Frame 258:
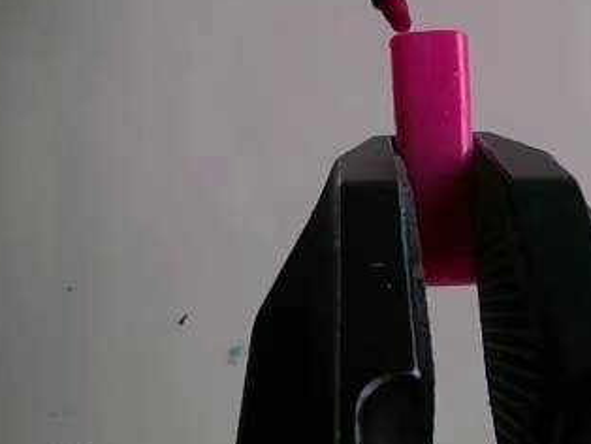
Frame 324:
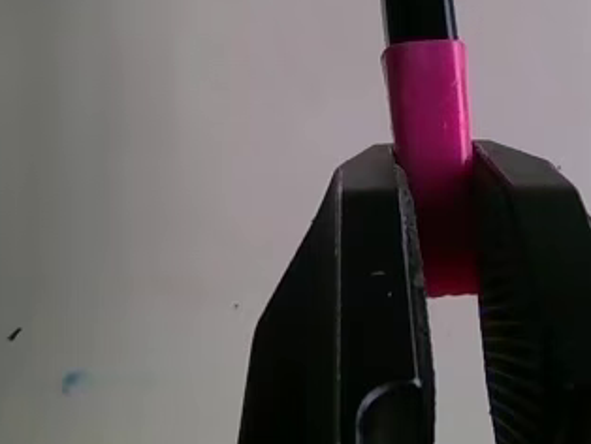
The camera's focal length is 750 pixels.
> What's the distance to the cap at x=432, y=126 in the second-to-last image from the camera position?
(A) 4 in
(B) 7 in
A
